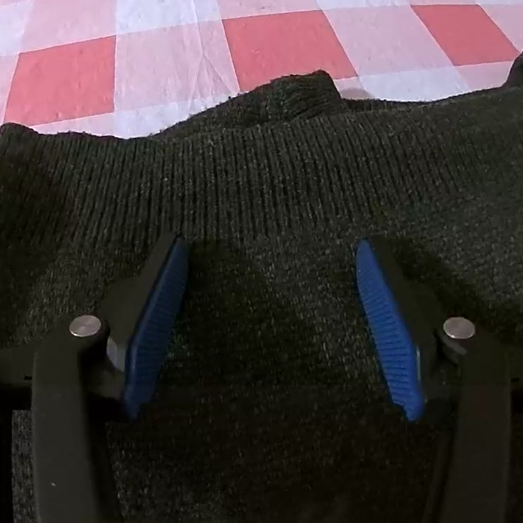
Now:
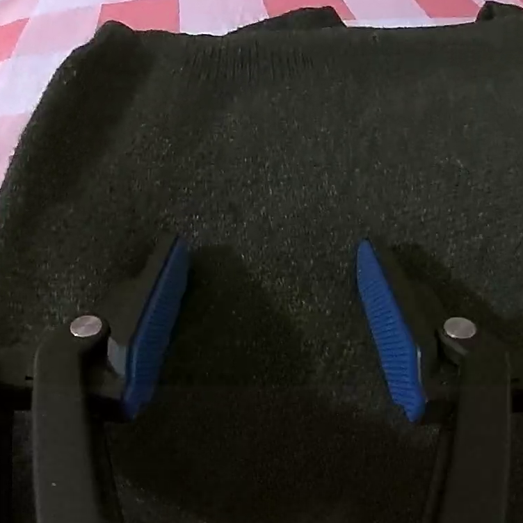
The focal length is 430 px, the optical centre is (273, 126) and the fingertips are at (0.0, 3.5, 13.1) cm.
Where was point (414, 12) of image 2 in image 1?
[434, 57]
